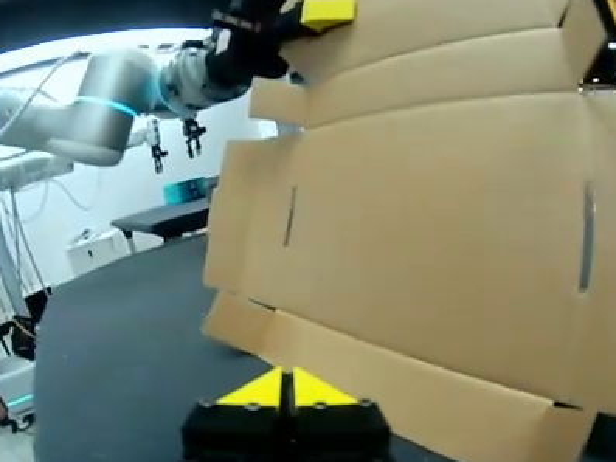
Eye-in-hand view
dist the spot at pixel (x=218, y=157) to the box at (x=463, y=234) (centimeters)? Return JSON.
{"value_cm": 347.4}
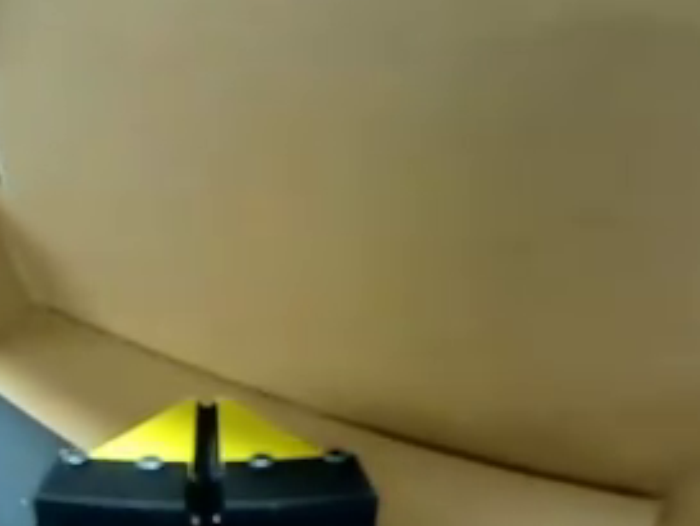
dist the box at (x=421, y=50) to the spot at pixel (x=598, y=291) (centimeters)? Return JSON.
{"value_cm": 4.8}
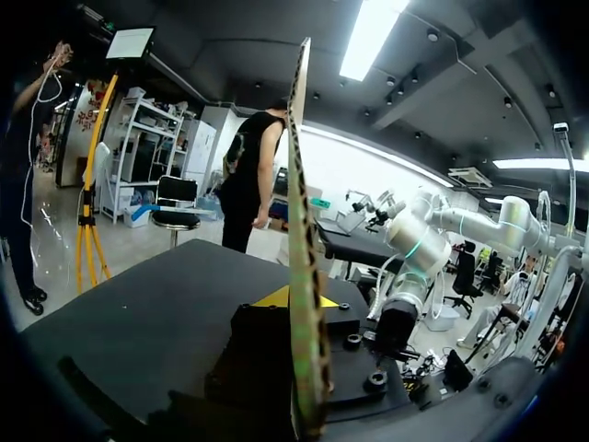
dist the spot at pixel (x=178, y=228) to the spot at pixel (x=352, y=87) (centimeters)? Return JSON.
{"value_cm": 380.3}
